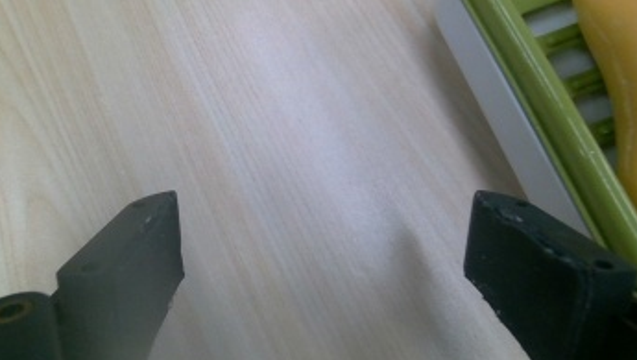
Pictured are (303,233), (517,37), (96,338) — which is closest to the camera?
(96,338)

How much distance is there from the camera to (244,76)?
15.0 cm

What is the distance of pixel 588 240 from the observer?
0.244 ft

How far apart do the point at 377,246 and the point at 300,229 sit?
27 millimetres

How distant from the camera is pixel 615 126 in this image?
4.95 inches

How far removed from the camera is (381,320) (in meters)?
0.13

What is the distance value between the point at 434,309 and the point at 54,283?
12.8 centimetres

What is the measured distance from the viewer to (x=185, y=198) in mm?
138

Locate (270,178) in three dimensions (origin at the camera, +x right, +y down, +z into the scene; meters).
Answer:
(-0.017, -0.001, 0.140)

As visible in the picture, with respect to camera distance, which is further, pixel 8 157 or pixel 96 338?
pixel 8 157

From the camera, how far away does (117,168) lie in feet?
0.46

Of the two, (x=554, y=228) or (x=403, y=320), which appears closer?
(x=554, y=228)

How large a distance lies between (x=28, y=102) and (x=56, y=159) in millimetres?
27

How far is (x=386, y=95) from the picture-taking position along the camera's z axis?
14.9 centimetres

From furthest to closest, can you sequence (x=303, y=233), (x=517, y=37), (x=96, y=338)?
(x=303, y=233) → (x=517, y=37) → (x=96, y=338)

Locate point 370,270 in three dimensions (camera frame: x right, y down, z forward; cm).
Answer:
(1.7, 3.0, 13.4)

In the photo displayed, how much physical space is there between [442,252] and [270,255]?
57mm

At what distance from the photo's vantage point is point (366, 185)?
0.461 ft

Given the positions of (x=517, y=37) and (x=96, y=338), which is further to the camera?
(x=517, y=37)

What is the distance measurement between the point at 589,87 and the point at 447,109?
0.148ft

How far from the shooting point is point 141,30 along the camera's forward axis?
0.15m

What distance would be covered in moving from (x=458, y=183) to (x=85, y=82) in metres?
0.14

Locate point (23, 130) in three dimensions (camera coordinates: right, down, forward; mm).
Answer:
(-111, -19, 142)
